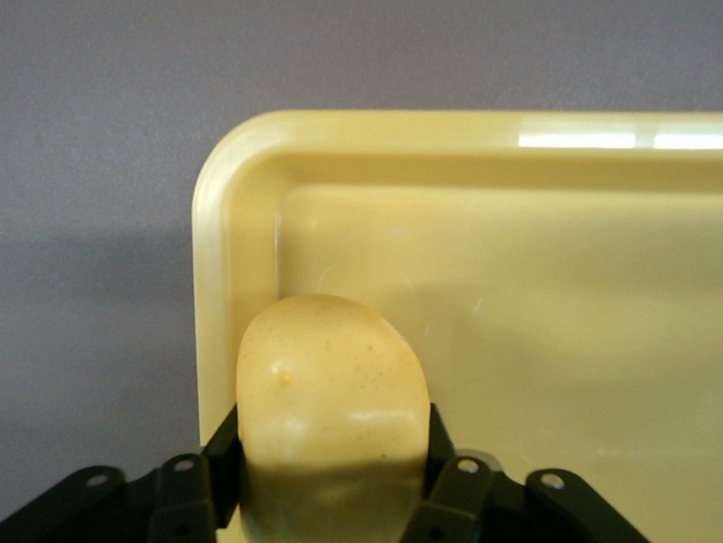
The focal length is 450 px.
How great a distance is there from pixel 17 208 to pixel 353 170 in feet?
0.55

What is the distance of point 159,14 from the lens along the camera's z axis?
19.4 centimetres

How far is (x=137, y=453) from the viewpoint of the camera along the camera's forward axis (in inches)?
8.92

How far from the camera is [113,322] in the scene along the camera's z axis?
0.715 ft

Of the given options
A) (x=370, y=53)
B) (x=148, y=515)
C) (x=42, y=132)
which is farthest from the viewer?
(x=42, y=132)

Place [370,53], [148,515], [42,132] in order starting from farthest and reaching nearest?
[42,132] > [370,53] > [148,515]

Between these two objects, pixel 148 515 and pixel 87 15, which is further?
pixel 87 15

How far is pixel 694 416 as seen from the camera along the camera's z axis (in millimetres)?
188

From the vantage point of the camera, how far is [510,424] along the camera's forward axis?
20.0 centimetres

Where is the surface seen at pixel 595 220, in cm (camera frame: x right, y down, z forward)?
(9.6, -2.1, 18.3)

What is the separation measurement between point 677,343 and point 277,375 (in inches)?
6.64

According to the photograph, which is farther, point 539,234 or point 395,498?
point 539,234

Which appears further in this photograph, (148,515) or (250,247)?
(250,247)

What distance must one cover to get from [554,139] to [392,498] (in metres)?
0.13

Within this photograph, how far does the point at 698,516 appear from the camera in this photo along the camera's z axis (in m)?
0.19

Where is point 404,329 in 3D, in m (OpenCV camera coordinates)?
(0.019, 0.026, 0.200)

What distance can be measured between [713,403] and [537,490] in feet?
0.45

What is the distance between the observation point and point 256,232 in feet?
0.63

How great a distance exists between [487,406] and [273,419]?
0.12 meters

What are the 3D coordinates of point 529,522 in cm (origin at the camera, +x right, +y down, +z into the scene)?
(3.9, 5.8, 10.2)

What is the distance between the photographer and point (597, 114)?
152 millimetres

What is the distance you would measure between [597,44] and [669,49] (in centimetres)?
2.6

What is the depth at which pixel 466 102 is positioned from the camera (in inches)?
7.23
